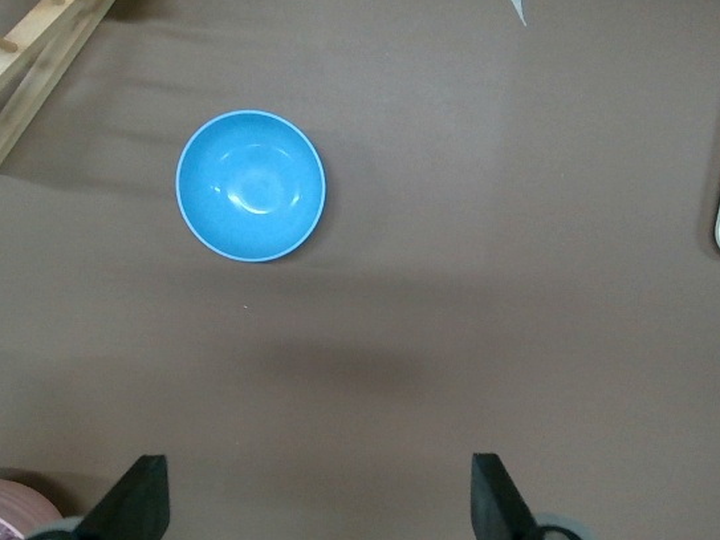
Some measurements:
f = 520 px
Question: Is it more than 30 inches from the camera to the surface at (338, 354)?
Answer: Nope

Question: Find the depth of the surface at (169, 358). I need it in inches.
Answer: 21.4 inches.

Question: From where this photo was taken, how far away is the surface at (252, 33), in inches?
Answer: Maybe 19.4 inches.

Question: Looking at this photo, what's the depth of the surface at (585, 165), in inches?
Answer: Roughly 20.0 inches from the viewpoint.

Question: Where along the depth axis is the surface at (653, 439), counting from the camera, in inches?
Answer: I'd estimate 21.8 inches.

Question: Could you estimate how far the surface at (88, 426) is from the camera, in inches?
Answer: Roughly 22.0 inches from the viewpoint.

